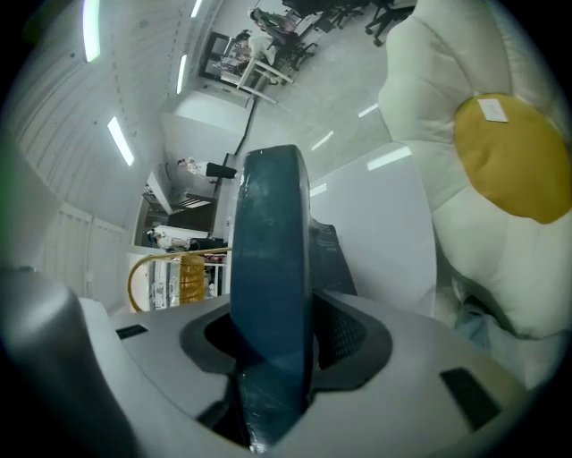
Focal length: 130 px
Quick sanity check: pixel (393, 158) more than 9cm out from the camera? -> Yes.
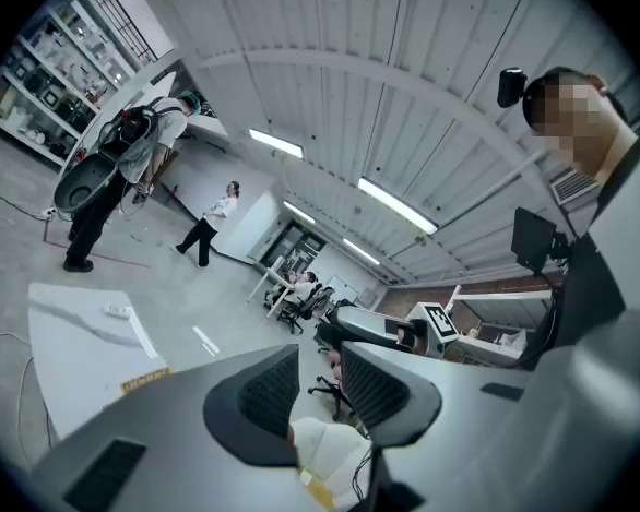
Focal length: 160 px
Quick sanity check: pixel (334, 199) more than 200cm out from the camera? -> Yes.
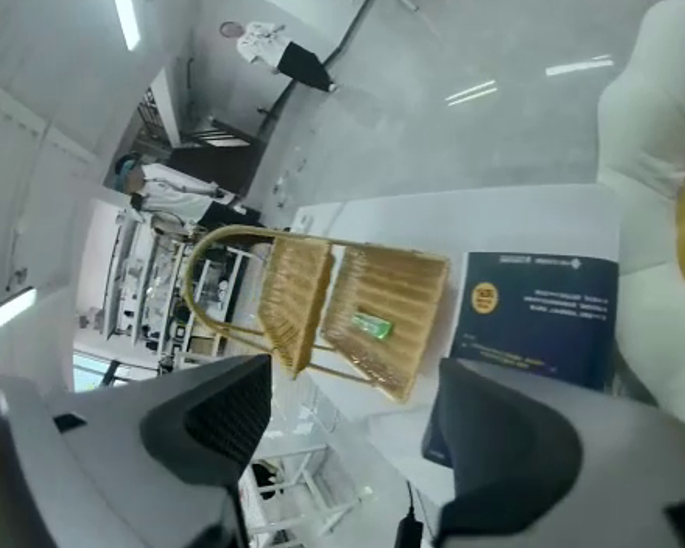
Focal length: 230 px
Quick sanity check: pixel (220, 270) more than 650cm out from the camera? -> No.
